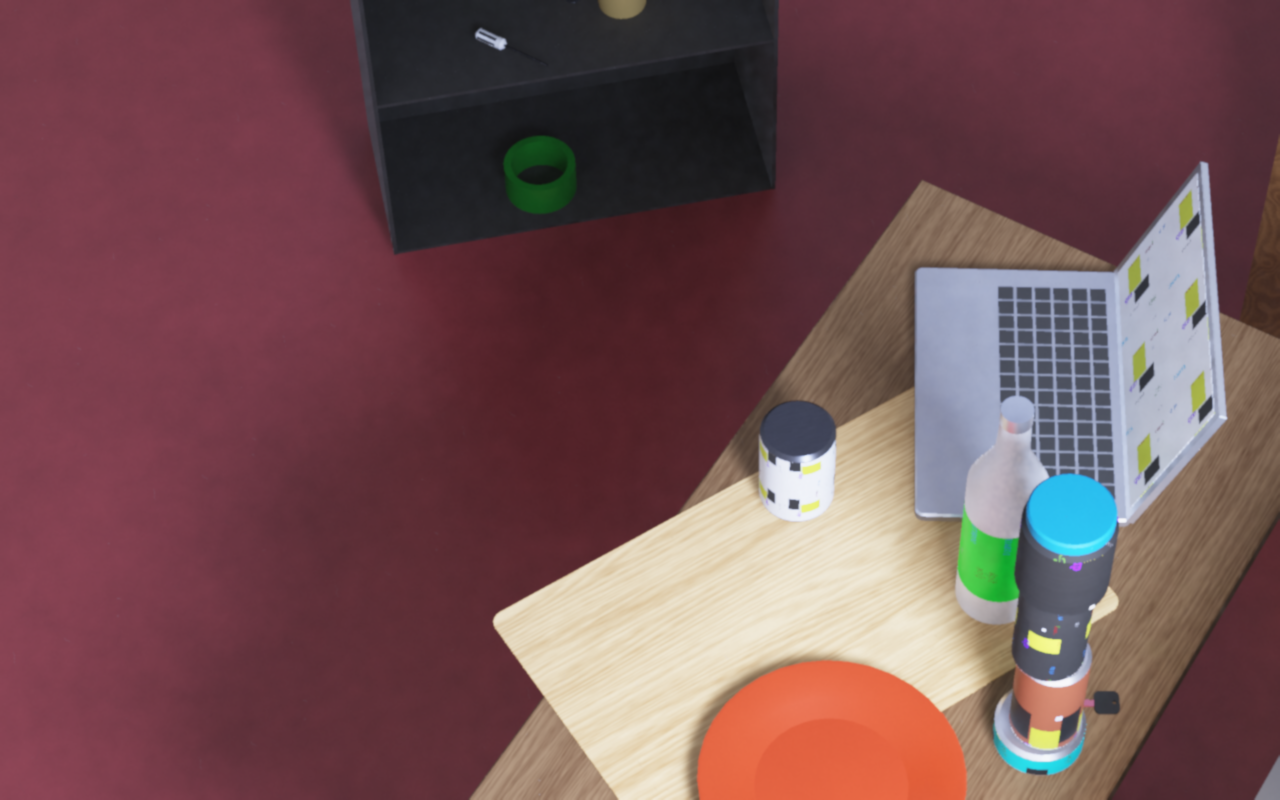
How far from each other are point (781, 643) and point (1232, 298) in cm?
128.8

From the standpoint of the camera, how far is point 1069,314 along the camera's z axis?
10.444 feet

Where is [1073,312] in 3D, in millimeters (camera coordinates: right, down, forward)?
(446, -90, 3185)

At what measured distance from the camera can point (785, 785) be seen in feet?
9.443

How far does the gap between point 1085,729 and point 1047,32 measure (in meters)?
1.663

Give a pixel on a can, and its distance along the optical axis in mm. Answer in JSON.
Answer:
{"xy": [797, 460], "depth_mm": 2969}

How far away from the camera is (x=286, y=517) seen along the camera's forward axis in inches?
152.17

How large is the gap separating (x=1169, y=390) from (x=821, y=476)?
34.9cm

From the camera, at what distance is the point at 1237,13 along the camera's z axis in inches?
170.38

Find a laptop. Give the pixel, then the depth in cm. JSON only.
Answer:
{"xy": [1076, 362], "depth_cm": 314.7}

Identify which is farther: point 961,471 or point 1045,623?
point 961,471

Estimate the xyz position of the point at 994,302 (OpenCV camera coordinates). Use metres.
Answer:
(0.366, -0.101, 3.196)

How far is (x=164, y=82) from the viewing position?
4300 mm

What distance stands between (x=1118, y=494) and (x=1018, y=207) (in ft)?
3.724

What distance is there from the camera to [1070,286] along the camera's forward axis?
320.6cm

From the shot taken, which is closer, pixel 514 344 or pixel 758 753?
pixel 758 753

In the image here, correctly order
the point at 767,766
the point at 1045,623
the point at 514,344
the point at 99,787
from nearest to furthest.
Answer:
the point at 1045,623, the point at 767,766, the point at 99,787, the point at 514,344

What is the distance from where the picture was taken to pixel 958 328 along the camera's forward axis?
10.425ft

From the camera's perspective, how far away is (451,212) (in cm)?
414.3
